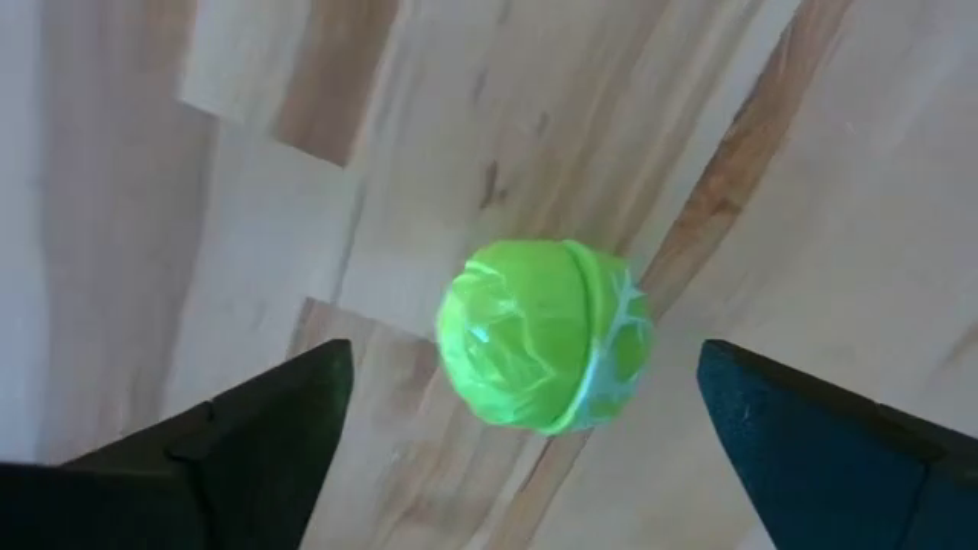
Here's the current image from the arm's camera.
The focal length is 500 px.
how far is the light green ball at pixel (544, 326) off the gripper line vertically in the hand cam
Measure in m. Roughly is fine. Reply in plain English.

Should be 0.01 m up.

